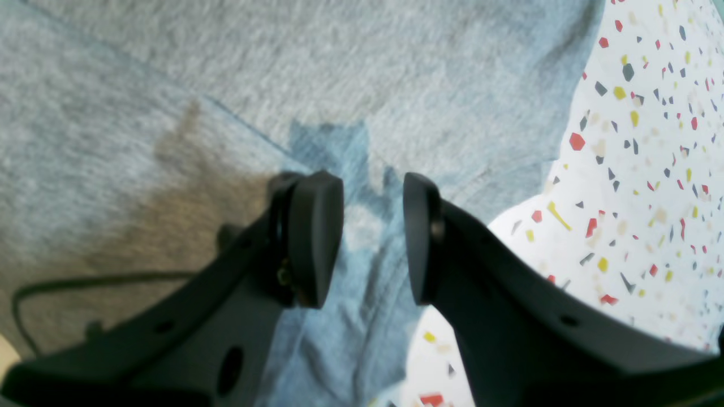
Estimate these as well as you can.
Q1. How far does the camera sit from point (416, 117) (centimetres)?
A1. 17.5 cm.

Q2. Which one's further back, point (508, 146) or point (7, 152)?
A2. Point (508, 146).

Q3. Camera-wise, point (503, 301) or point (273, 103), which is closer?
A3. Point (503, 301).

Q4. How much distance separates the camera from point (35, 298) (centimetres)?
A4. 10.8 cm.

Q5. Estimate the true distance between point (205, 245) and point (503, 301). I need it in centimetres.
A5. 11.4 cm.

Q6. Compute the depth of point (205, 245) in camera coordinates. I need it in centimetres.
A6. 12.8 cm.

